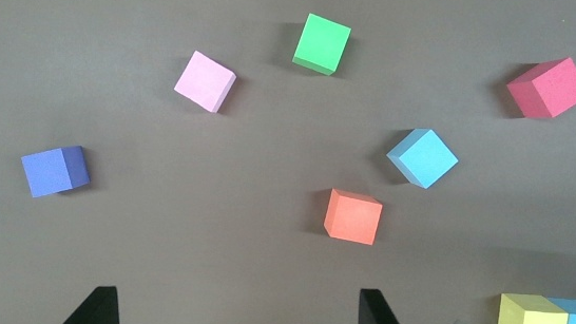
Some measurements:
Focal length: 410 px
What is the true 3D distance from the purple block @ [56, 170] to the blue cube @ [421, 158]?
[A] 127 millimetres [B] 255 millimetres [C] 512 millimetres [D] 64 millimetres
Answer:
C
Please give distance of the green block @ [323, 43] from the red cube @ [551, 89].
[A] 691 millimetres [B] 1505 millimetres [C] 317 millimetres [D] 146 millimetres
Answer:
C
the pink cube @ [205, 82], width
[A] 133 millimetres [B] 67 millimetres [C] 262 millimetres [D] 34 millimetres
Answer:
B
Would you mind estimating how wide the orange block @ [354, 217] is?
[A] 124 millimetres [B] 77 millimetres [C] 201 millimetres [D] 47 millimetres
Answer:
B
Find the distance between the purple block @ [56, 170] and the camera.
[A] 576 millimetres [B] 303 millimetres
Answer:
A
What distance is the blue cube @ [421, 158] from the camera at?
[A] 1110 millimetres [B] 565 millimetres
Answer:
B
